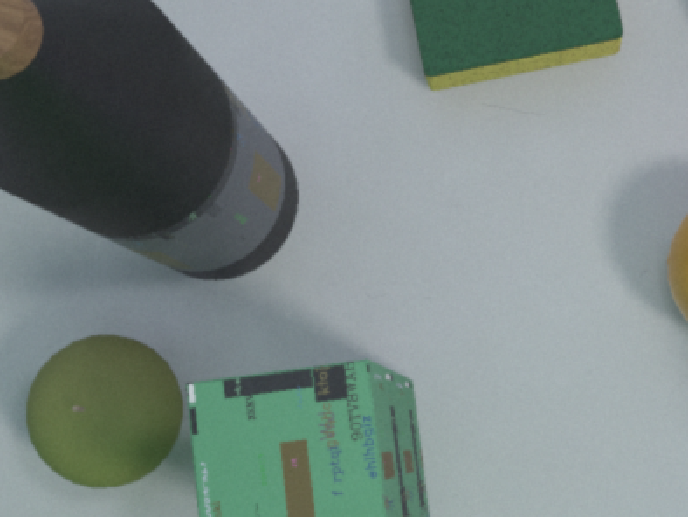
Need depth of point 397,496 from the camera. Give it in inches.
21.4 in
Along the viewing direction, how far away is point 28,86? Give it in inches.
17.2 in
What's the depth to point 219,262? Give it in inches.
26.0 in
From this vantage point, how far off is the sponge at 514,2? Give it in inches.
26.6 in
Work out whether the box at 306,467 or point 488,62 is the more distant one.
point 488,62
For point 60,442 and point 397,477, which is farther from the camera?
point 60,442
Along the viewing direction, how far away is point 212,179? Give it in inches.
21.6 in
